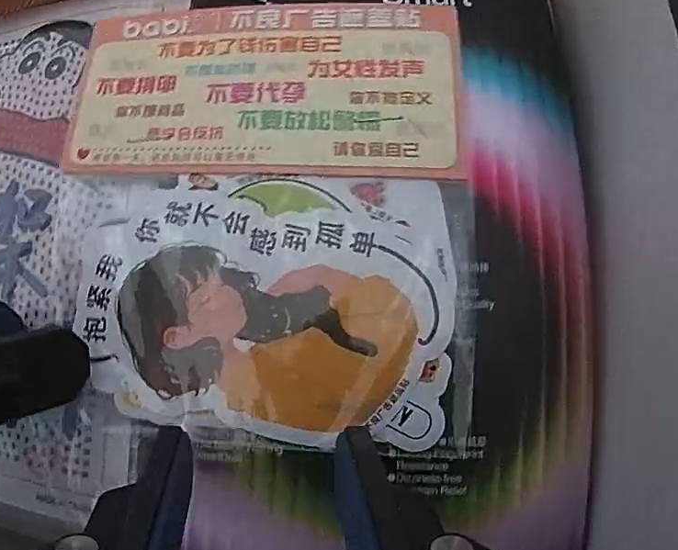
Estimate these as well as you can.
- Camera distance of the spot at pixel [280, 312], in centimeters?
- Approximately 13.1 cm.
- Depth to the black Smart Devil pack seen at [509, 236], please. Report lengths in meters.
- Approximately 0.130 m.
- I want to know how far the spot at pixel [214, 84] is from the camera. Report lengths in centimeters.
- Approximately 14.5 cm.
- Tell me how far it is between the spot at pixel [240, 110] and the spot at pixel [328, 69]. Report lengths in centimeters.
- Approximately 2.6 cm.
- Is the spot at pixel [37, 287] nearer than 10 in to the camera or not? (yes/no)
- Yes.
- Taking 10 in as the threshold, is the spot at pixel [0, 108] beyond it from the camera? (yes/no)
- No.
